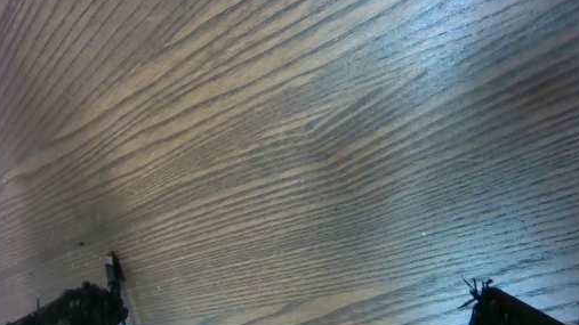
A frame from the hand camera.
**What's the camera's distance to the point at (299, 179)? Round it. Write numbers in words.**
Nineteen centimetres.

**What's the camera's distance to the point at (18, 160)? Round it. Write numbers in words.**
Thirty centimetres.

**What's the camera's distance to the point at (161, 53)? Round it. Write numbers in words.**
Twenty-one centimetres.

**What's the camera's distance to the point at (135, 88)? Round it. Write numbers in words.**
Twenty-two centimetres.

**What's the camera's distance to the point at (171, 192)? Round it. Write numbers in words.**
Twenty-four centimetres.

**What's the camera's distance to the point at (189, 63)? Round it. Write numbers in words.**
Twenty centimetres.

